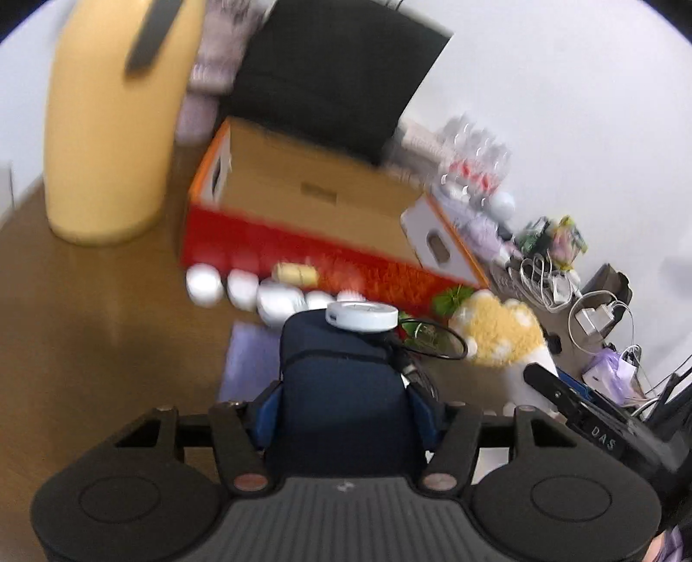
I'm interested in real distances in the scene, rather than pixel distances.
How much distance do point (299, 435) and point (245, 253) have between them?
0.18 meters

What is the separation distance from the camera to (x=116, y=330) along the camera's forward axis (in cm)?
18.2

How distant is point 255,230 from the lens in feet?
0.76

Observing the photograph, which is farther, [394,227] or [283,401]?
[394,227]

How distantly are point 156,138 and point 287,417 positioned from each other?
240mm

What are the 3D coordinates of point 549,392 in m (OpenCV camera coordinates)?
(0.147, 0.058, 0.196)

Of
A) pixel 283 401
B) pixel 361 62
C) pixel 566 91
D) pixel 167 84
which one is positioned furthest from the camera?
pixel 566 91

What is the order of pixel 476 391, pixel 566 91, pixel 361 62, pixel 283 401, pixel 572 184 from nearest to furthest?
1. pixel 283 401
2. pixel 476 391
3. pixel 361 62
4. pixel 566 91
5. pixel 572 184

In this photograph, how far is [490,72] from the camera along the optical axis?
0.45m

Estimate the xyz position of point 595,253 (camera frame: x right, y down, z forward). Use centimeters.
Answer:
(89.5, -21.5, 89.0)

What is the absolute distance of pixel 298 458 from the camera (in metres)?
0.10

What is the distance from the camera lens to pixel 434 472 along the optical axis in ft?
0.21

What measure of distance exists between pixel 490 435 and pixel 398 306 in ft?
0.79

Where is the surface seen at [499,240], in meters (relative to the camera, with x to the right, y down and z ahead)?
(0.310, -0.148, 0.593)

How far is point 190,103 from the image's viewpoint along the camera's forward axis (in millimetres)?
355

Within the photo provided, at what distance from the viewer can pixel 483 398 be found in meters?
0.32

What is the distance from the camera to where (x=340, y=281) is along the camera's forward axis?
11.24 inches

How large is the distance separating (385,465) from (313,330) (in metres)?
0.07

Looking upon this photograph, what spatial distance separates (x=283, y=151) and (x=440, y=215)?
23.3cm

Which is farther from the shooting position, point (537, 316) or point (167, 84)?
point (537, 316)

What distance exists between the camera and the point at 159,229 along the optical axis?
0.846ft

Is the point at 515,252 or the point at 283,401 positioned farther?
the point at 515,252

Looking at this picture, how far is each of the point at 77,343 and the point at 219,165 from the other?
0.23 m
